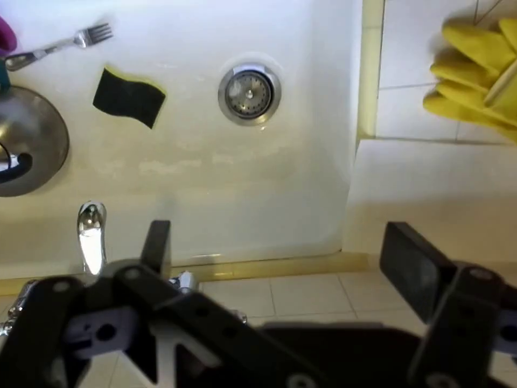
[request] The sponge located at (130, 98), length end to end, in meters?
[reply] 0.117
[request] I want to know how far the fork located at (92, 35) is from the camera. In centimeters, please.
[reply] 66.8
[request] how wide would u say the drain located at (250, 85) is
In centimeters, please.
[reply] 11.0
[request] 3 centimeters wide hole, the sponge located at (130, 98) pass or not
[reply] No.
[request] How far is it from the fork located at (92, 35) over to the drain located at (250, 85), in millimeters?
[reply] 282
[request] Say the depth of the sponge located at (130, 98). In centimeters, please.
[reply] 70.9
